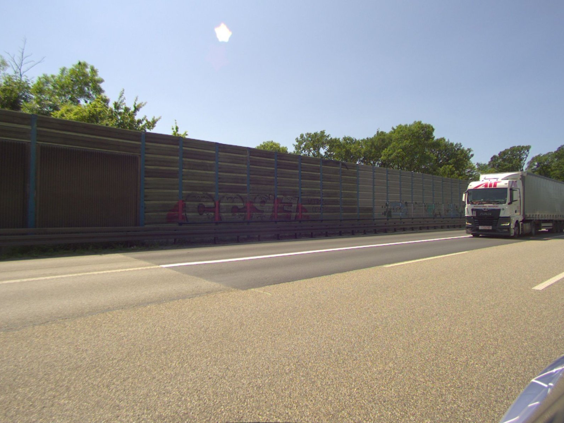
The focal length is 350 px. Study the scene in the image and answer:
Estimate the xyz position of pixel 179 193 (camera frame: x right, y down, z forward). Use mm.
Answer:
(-4815, -817, 16143)

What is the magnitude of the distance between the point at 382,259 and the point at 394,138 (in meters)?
61.5

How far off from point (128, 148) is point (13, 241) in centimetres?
561

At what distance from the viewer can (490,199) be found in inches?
866

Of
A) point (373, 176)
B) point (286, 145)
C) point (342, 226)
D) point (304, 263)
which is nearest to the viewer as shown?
point (304, 263)

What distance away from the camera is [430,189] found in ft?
109

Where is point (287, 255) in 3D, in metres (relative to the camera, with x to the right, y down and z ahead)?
(0.19, 1.43, 11.87)

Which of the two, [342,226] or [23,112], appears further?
[342,226]

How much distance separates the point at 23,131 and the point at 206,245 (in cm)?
799

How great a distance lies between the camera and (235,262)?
996cm

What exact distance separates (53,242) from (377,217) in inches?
853

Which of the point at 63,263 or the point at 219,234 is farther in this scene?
the point at 219,234

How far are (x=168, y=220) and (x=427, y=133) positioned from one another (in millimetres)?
70606

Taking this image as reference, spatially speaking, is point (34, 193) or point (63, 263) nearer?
point (63, 263)

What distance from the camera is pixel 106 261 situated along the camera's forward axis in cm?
990

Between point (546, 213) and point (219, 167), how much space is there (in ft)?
76.0

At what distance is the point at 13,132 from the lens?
1178cm

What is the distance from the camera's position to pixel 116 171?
14.2m

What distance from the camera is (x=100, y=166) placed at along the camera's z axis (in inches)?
541

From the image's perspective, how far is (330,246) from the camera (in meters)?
14.8

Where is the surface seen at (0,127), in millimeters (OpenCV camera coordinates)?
(-9715, -2807, 11518)

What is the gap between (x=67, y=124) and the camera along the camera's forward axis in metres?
13.0

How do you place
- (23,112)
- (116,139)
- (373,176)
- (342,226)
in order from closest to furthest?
1. (23,112)
2. (116,139)
3. (342,226)
4. (373,176)
